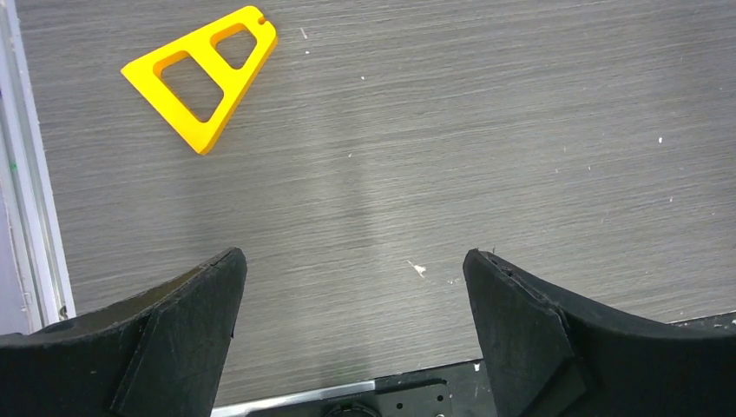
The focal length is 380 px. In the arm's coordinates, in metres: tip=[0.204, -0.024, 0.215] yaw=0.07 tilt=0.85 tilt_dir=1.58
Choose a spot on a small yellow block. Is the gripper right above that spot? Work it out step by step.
Small yellow block: pixel (195, 45)
Where the gripper would land: (347, 223)
Error right in the image ≈ -0.132 m
Error up in the image ≈ 0.157 m
Image right, in the arm's axes = (cos(yaw), sin(yaw)) = (cos(0.07), sin(0.07)) = (0.998, 0.070)
Image up, in the arm's axes = (-sin(yaw), cos(yaw)) = (-0.070, 0.998)
Move = error right × image right + error up × image up = -0.132 × (0.998, 0.070) + 0.157 × (-0.070, 0.998) = (-0.143, 0.147) m
New position = tip + move = (0.204, -0.024) + (-0.143, 0.147) = (0.061, 0.123) m
Length of the move = √((-0.143)² + 0.147²) = 0.205 m
Lined up (within 0.02 m)? 0.205 ≥ 0.02, so no
